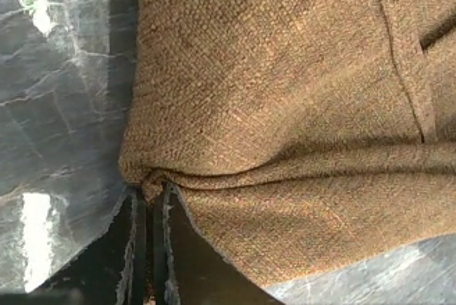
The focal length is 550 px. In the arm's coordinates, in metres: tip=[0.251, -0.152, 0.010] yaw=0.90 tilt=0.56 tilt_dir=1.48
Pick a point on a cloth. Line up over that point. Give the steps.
Cloth: pixel (364, 77)
Going straight down, the gripper lands at: (143, 186)
Offset right in the picture: about 0.079 m
Offset up in the picture: about 0.015 m
Picture right, in the arm's axes = (cos(yaw), sin(yaw)) = (cos(0.90), sin(0.90)) = (0.622, 0.783)
Picture up, in the arm's axes = (-sin(yaw), cos(yaw)) = (-0.783, 0.622)
Move = offset right * picture right + offset up * picture up = 0.079 * (0.622, 0.783) + 0.015 * (-0.783, 0.622) = (0.037, 0.071) m
Goal = tip + move = (0.251, -0.152) + (0.037, 0.071) = (0.288, -0.081) m
Length of the move = sqrt(0.037^2 + 0.071^2) = 0.080 m
Lined up before the move (within 0.02 m)? 0.080 >= 0.02, so no
